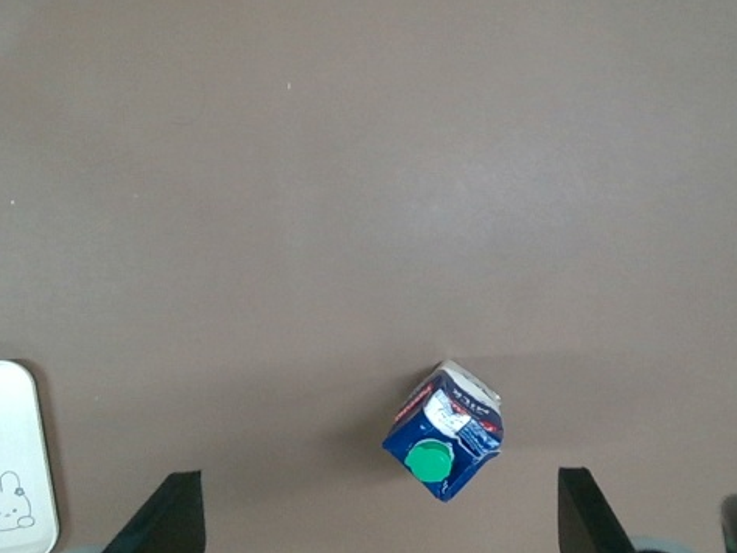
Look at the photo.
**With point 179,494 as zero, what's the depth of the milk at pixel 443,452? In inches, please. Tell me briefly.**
How much farther the milk at pixel 443,452 is than point 179,494 from the camera: 11.8 inches.

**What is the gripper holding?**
The gripper isn't holding anything.

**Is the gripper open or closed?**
The gripper is open.

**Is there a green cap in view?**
Yes, there is a green cap on the blue carton.

